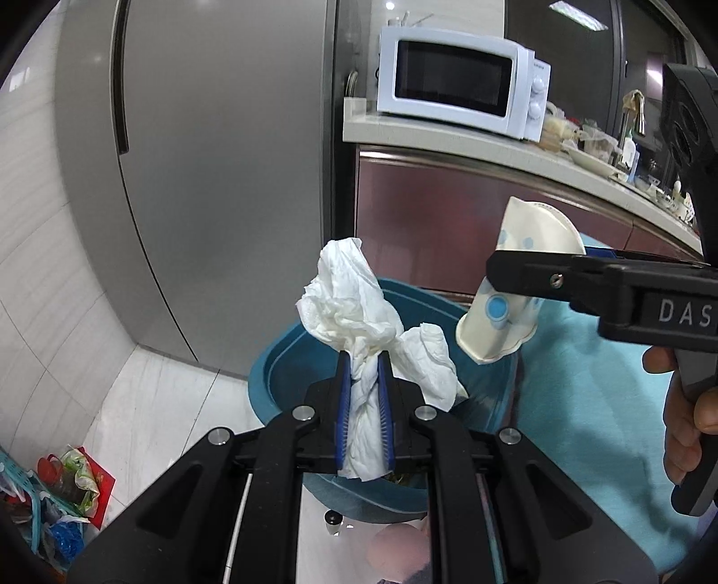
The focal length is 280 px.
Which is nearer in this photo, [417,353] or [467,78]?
[417,353]

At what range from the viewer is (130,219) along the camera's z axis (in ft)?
1.666

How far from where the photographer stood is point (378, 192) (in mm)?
548

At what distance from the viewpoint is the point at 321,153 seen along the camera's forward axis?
45.0 cm

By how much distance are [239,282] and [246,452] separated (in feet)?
2.106

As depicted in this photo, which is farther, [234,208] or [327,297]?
[234,208]

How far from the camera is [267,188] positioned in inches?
19.28

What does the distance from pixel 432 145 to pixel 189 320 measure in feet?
2.701

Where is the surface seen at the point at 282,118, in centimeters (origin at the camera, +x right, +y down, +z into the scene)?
(-14.1, -30.7, 40.2)

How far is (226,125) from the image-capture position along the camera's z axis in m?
0.401

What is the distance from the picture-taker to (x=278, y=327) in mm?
738

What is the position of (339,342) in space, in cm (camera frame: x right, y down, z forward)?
(-1.0, 2.3, 12.3)

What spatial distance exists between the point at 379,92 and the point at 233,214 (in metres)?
0.472

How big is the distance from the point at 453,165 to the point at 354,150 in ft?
0.698

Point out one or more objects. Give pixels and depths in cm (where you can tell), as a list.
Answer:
- round blue plastic bin (278, 373)
- crumpled white paper tissue (354, 306): 12.6 cm
- pale stone counter (471, 144): 45.0 cm
- white microwave oven (457, 81): 49.4 cm
- tall grey refrigerator (215, 180): 47.2 cm

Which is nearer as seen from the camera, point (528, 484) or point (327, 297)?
point (528, 484)

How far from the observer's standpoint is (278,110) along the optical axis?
39.3cm

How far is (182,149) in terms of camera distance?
1.374 feet
